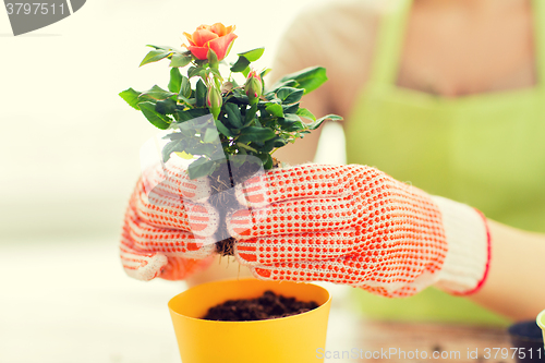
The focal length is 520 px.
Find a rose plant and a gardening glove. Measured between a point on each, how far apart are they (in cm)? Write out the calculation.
Rose plant: pixel (225, 101), depth ≈ 37.6 cm
Gardening glove: pixel (358, 232), depth ≈ 39.4 cm
Offset in the image plane ≈ 13.9 cm
Depth offset = 39.4 - 37.6 = 1.8 cm
Straight-line distance = sqrt(offset in the image plane^2 + depth offset^2) = sqrt(13.9^2 + 1.8^2) = 14.0 cm
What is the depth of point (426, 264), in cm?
45.0
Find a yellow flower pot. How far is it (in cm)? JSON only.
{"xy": [249, 333], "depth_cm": 36.8}
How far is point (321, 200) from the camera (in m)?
0.394
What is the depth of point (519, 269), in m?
0.553
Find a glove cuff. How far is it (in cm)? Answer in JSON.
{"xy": [463, 247], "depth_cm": 47.1}
